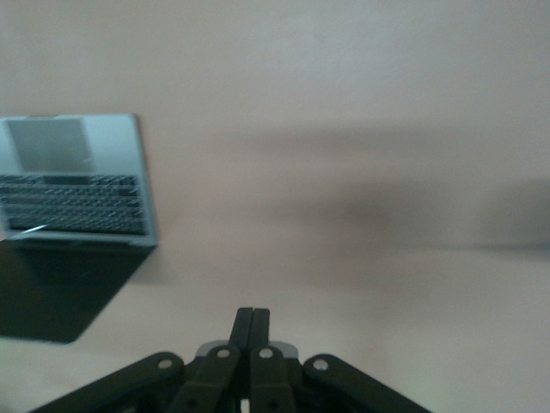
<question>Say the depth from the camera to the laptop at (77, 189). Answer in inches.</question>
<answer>approx. 21.2 in</answer>
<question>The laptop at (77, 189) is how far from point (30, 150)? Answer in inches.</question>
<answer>approx. 3.7 in</answer>
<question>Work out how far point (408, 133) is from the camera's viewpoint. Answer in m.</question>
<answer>approx. 0.432 m</answer>
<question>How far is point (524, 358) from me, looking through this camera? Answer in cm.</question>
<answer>approx. 52.7 cm</answer>
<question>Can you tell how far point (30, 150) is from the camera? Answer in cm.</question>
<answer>approx. 52.4 cm</answer>
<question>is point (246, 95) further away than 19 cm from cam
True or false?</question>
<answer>true</answer>
